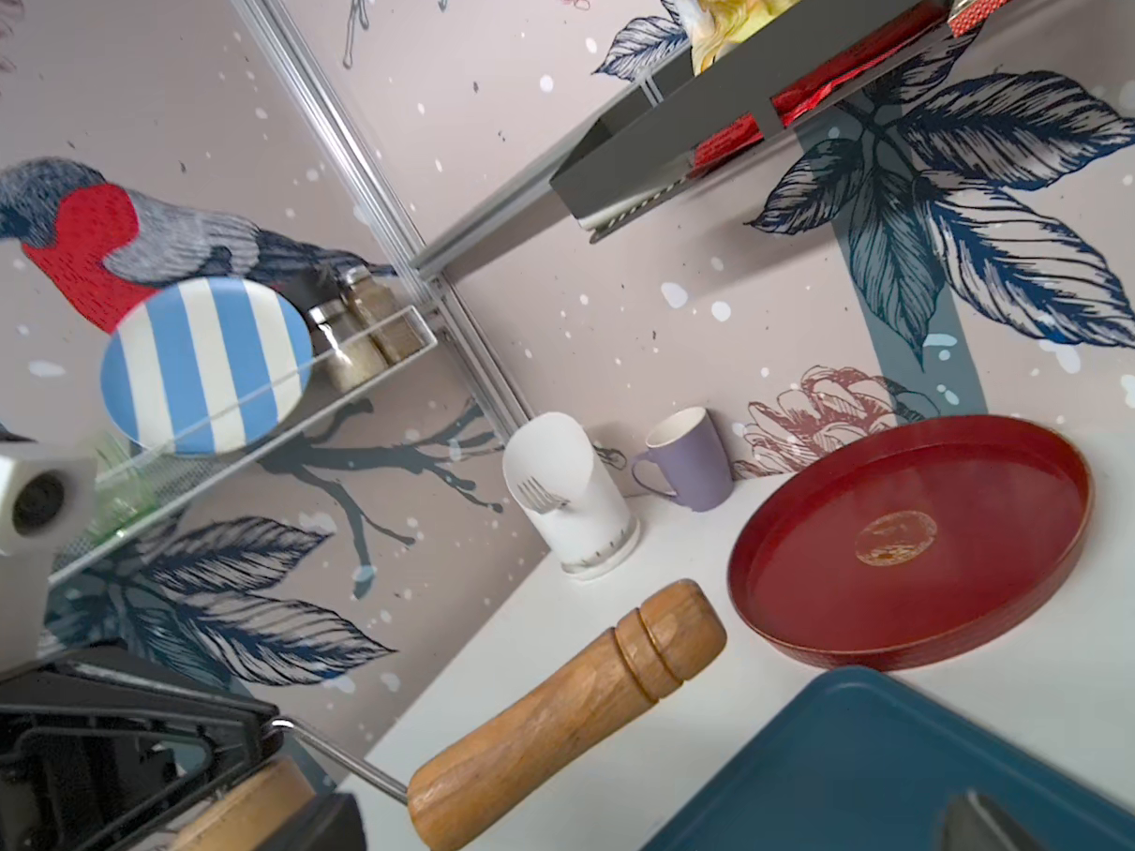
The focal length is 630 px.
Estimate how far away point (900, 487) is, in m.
0.614
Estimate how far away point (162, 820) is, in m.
0.204
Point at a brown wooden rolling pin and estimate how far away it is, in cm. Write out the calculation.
Position in the image: (666, 640)
Edges: (415, 827), (711, 607)
Size in pixels = sqrt((711 - 415)**2 + (827 - 607)**2) = 369 px
Physical size ~ 11.5 cm
Distance from the camera = focal length * physical size / size in pixels = 630 * 11.5 / 369 = 19.6 cm
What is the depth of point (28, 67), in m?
0.632
